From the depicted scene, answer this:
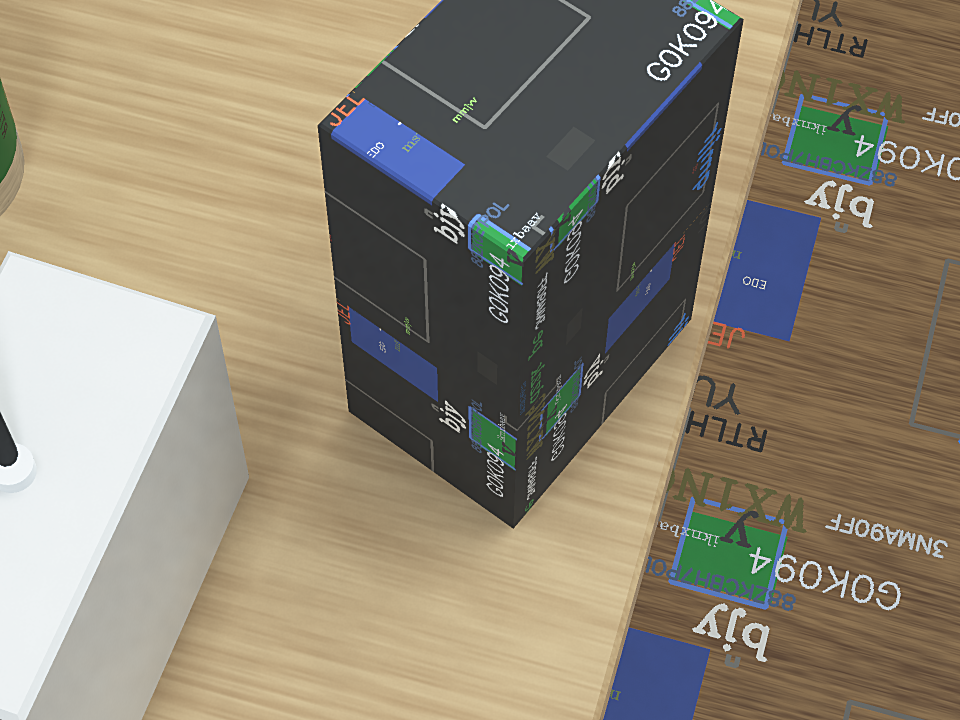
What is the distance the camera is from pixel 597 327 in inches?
25.37

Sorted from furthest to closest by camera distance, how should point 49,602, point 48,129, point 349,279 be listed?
1. point 48,129
2. point 349,279
3. point 49,602

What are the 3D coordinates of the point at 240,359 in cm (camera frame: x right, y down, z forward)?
(-7.9, 0.0, 72.7)

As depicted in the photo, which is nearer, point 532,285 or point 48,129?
point 532,285

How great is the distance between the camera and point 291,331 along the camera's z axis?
2.402ft

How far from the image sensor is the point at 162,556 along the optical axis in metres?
0.63

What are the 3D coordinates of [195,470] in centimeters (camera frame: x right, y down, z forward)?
(-8.3, 3.2, 64.0)

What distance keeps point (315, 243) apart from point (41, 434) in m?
0.18

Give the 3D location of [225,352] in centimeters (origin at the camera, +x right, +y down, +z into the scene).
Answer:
(-8.4, -0.2, 72.8)

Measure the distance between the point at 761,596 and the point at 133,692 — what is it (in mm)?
1070

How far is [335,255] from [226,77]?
17.5 cm

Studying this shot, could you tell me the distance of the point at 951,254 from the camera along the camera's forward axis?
1.81 metres

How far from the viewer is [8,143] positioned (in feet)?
2.42

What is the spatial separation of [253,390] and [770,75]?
0.718 ft

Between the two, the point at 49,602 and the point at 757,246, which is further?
the point at 757,246

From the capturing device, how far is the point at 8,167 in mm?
744

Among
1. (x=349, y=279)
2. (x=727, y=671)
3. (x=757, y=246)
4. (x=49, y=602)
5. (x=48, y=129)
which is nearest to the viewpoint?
(x=49, y=602)

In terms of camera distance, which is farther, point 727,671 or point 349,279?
point 727,671

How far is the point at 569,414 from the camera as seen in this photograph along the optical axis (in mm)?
674

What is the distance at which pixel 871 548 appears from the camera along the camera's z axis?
1.69 metres

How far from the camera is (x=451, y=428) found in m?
0.67

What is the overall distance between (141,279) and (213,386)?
0.12 m

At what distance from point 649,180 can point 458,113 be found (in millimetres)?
62
